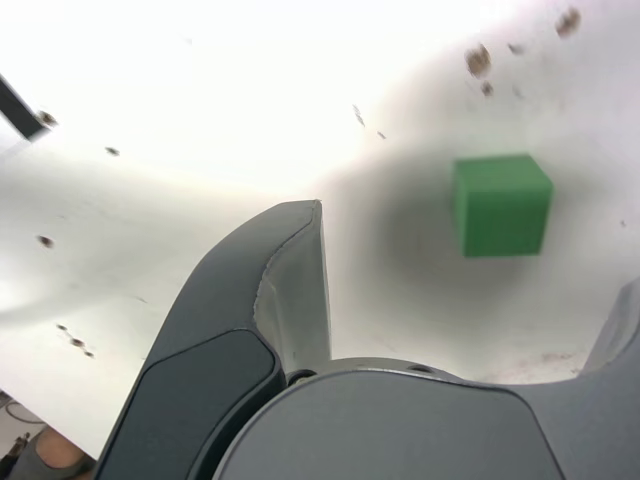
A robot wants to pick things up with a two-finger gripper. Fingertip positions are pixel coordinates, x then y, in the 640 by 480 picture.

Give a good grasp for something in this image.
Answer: [[482, 258], [508, 122]]

